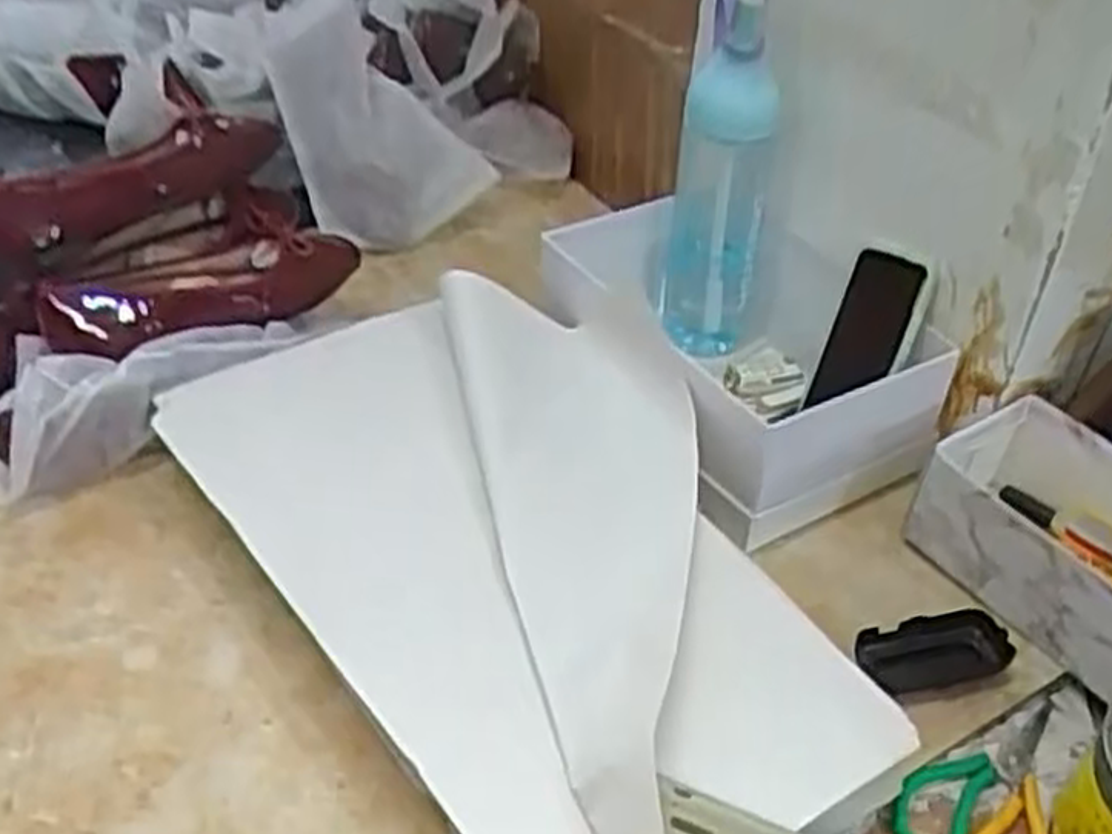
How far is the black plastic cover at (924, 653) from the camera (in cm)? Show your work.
Edge pixels: (862, 670), (1008, 633)
Physical size ≈ 10.8 cm
Size in the image = √((1008 - 862)² + (670 - 633)²) = 151 px
Focal length ≈ 1170 px
Depth = focal length · physical size / size in the image = 1170 · 10.8 / 151 = 83.7 cm
